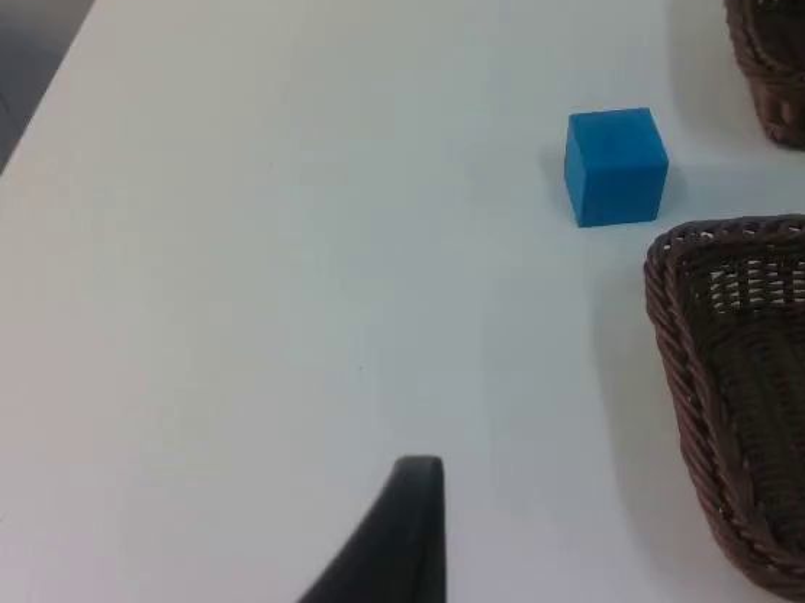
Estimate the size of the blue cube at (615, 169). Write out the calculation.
Real span: about 6.6 cm
Edge pixels: (611, 112), (620, 222)
Span in pixels = sqrt((620 - 611)^2 + (222 - 112)^2) = 110 px
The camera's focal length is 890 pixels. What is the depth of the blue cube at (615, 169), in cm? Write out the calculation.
Depth = focal length * real span / span in pixels = 890 * 6.6 / 110 = 53.4 cm
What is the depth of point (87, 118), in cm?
60.8
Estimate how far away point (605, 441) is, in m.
0.445
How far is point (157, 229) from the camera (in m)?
0.541
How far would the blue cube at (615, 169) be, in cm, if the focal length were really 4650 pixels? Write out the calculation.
Depth = focal length * real span / span in pixels = 4650 * 6.6 / 110 = 279.0 cm
